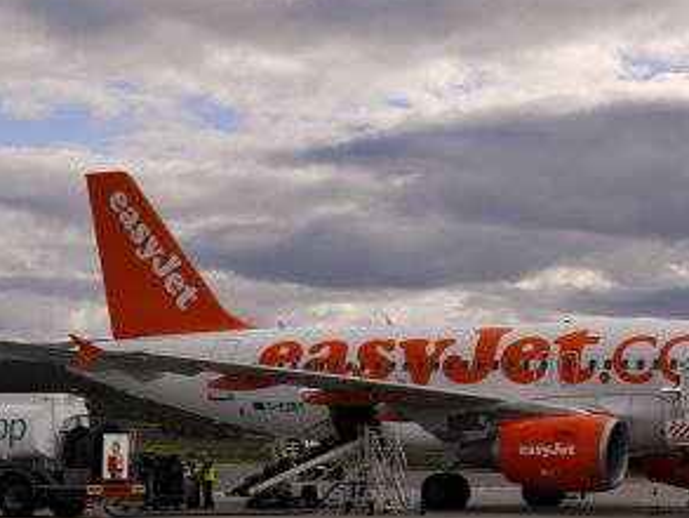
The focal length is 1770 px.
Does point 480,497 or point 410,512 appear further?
point 480,497

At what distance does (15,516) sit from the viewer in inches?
1498

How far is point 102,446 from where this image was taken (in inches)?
1515

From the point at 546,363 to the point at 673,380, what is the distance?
3477mm

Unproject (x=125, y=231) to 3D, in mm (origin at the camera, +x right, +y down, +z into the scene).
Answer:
(-6261, -776, 51027)

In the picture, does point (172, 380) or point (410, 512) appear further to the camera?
point (172, 380)

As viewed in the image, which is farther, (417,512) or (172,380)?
(172,380)

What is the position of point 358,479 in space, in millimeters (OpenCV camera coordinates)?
(336, 5181, 41844)

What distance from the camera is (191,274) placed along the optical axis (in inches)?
2007

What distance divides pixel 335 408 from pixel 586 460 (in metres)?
7.11

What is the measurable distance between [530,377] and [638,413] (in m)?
3.28

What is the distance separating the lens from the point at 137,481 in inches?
1605

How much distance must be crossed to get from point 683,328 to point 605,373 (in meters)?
2.10

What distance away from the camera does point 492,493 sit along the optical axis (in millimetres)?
54921

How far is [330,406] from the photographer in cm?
4250

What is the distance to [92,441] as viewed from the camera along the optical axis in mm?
38715

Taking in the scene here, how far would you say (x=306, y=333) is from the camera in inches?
1895

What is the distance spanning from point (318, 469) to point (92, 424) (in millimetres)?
5717

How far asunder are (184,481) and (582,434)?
31.9 ft

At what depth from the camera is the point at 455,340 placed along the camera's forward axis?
45151 millimetres

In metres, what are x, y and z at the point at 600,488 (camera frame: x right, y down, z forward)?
(5.55, 4.97, 38.28)
